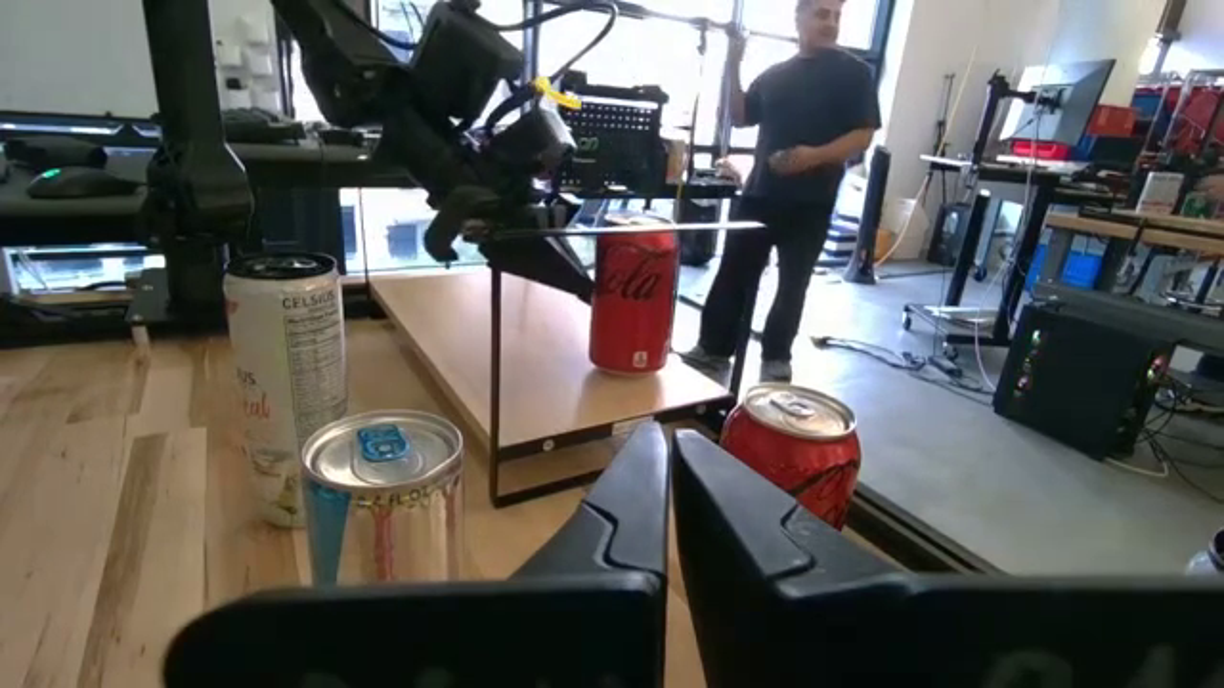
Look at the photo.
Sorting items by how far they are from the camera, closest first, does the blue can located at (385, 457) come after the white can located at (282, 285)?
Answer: No.
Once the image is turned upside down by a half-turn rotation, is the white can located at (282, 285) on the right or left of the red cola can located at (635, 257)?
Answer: Right.
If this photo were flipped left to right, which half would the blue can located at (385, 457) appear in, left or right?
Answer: Right.
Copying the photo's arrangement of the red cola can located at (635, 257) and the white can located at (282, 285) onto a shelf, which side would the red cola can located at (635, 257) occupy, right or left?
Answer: Right.
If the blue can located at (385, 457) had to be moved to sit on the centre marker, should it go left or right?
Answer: Right.
